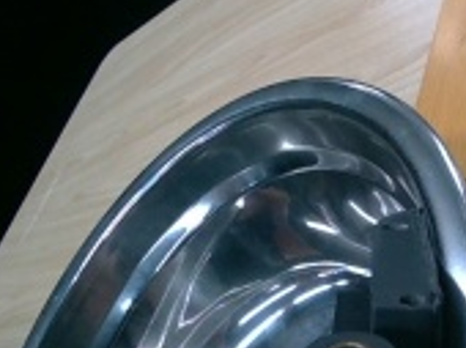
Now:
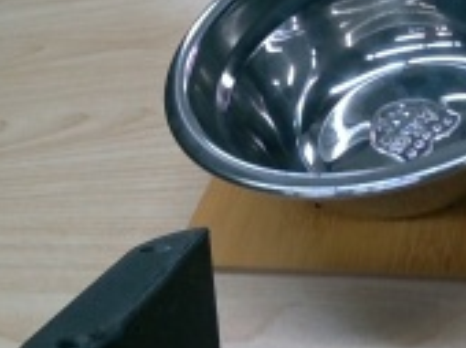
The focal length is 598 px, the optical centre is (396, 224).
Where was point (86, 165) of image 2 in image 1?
hidden
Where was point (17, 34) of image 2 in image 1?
[245, 50]
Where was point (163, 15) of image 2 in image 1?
out of view
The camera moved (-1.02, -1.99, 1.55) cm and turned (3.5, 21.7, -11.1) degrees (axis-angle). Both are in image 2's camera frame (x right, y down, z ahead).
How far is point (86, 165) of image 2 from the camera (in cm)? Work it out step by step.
Same point in image 1: hidden, so can't triangulate
Estimated depth ≈ 25.5 cm
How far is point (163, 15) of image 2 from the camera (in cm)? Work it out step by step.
Same point in image 1: out of view, so can't triangulate
Estimated depth ≈ 32.1 cm
